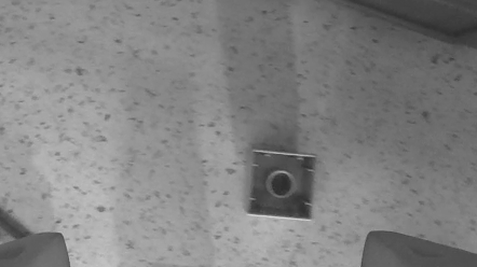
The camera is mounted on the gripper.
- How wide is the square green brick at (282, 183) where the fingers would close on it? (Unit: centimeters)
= 3.2
